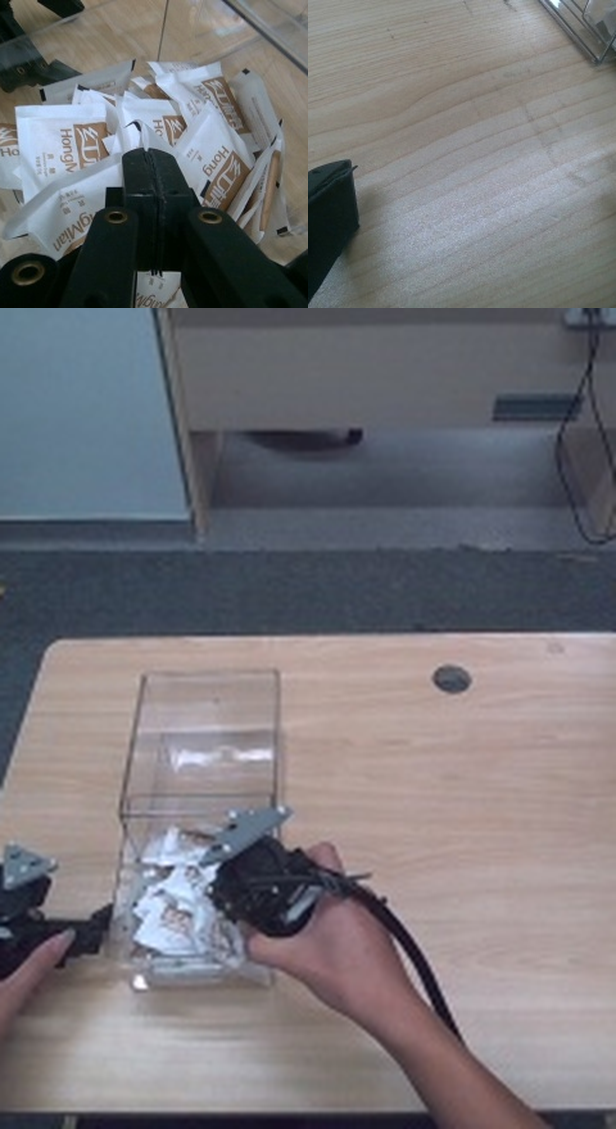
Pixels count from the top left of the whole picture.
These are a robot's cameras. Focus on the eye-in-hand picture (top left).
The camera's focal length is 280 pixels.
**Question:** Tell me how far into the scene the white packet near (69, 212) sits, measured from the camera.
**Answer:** 0.122 m

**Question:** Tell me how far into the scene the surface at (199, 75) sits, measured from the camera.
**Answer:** 0.192 m

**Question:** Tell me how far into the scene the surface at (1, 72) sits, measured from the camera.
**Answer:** 0.151 m

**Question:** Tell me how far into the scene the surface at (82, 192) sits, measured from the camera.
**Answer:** 0.123 m

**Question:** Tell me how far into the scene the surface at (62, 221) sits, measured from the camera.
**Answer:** 0.119 m

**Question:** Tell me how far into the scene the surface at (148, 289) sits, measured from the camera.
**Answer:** 0.113 m

